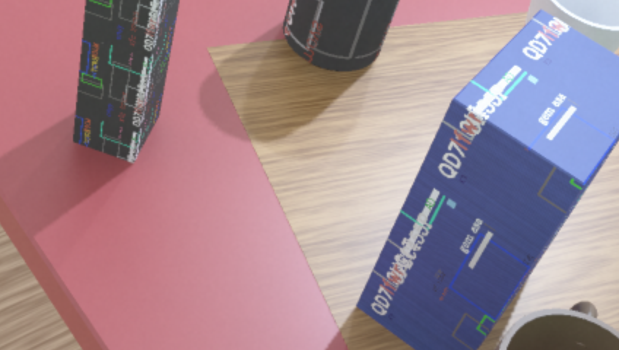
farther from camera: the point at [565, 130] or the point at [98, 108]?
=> point at [98, 108]
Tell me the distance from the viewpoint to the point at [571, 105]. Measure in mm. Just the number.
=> 462
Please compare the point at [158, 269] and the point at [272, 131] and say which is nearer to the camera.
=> point at [158, 269]
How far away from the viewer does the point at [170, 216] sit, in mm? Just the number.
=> 585
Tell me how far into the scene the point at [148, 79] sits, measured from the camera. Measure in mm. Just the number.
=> 554
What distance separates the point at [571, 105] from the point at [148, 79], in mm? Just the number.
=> 231
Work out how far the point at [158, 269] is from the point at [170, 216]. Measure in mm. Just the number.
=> 37
